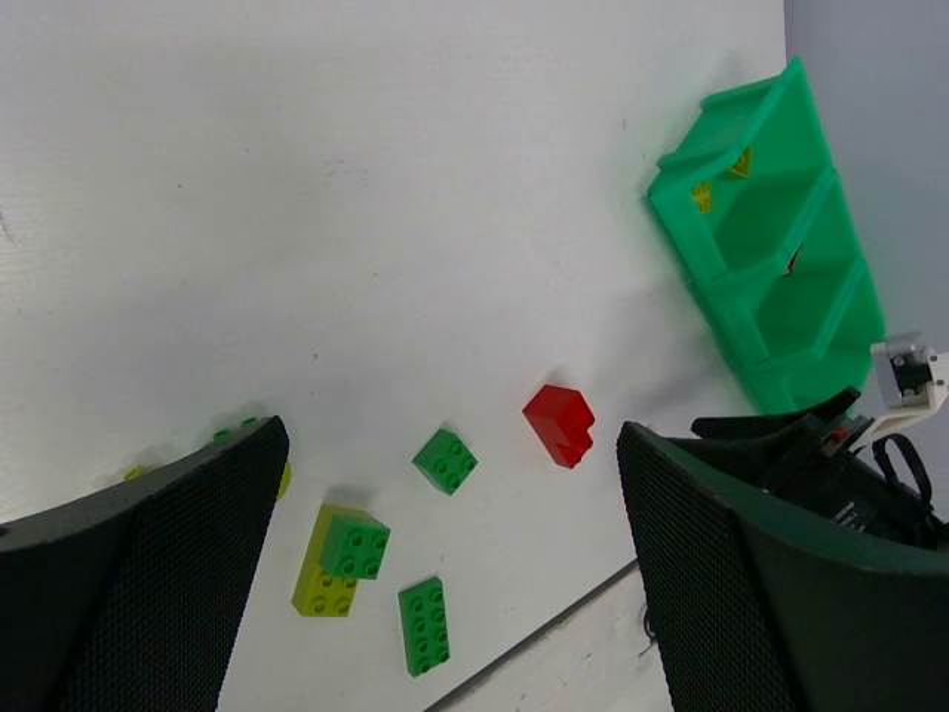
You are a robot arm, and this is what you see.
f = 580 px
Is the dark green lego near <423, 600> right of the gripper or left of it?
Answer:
left
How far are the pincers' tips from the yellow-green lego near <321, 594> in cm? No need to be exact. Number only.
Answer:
25
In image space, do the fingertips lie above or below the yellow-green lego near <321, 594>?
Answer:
above
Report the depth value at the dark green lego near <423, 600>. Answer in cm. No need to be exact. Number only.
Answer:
41
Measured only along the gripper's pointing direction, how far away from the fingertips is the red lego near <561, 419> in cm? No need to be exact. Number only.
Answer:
16
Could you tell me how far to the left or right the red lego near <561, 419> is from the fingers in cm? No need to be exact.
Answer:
7 right
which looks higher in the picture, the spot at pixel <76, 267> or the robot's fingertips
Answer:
the spot at pixel <76, 267>
